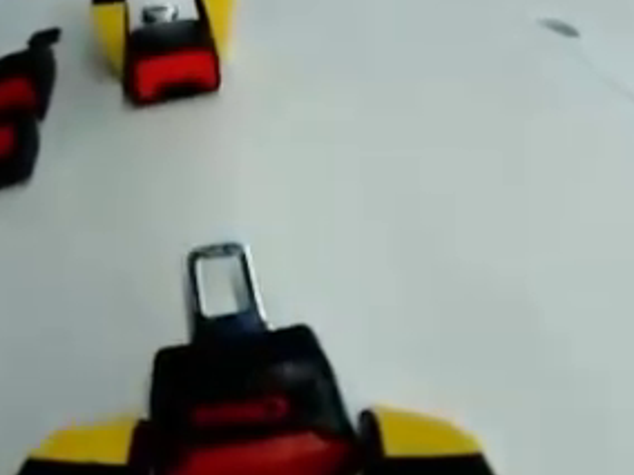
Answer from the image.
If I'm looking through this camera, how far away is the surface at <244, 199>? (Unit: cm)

19.9

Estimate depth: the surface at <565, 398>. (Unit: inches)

5.7

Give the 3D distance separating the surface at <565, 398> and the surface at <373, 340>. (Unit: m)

0.075

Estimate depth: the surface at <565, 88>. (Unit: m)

0.292

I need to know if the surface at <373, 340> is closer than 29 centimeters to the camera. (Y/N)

Y

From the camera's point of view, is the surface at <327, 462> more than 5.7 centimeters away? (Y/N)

Y

